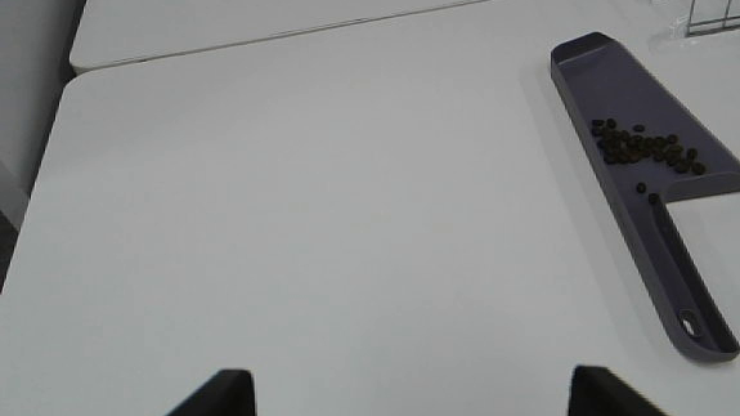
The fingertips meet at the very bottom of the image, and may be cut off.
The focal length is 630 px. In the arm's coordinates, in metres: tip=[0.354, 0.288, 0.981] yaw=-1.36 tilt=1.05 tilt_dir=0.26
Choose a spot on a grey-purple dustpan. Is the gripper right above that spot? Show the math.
Grey-purple dustpan: at (669, 241)
Where the gripper would land: below the image
Offset right in the image ≈ 0.166 m
Offset up in the image ≈ 0.232 m
Image right, in the arm's axes = (cos(yaw), sin(yaw)) = (cos(-1.36), sin(-1.36)) = (0.209, -0.978)
Image up, in the arm's axes = (-sin(yaw), cos(yaw)) = (0.978, 0.209)
Move = offset right × image right + offset up × image up = 0.166 × (0.209, -0.978) + 0.232 × (0.978, 0.209) = (0.262, -0.114) m
Goal = tip + move = (0.354, 0.288) + (0.262, -0.114) = (0.616, 0.174) m
Distance to move = √(0.262² + (-0.114)²) = 0.286 m
Lined up (within 0.02 m)? 0.286 ≥ 0.02, so no
